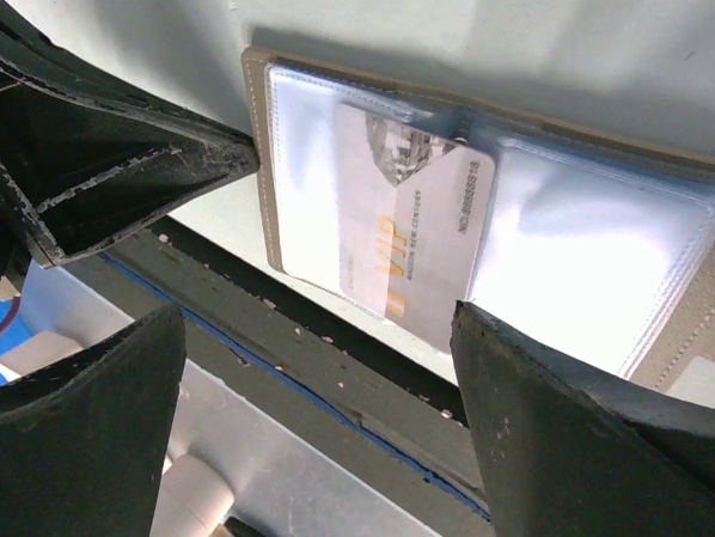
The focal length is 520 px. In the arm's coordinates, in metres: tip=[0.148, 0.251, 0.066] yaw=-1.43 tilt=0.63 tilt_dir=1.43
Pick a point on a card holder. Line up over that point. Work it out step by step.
Card holder: at (634, 231)
Where the gripper would land: (394, 230)
Error right in the image ≈ 0.066 m
Error up in the image ≈ 0.025 m
Image right, in the arm's axes = (cos(yaw), sin(yaw)) = (cos(-1.43), sin(-1.43)) = (0.140, -0.990)
Image up, in the arm's axes = (-sin(yaw), cos(yaw)) = (0.990, 0.140)
Move = error right × image right + error up × image up = 0.066 × (0.140, -0.990) + 0.025 × (0.990, 0.140) = (0.034, -0.062) m
New position = tip + move = (0.148, 0.251) + (0.034, -0.062) = (0.182, 0.189) m
Distance to move = √(0.034² + (-0.062)²) = 0.071 m
Lined up before moving (within 0.02 m)? 0.071 ≥ 0.02, so no
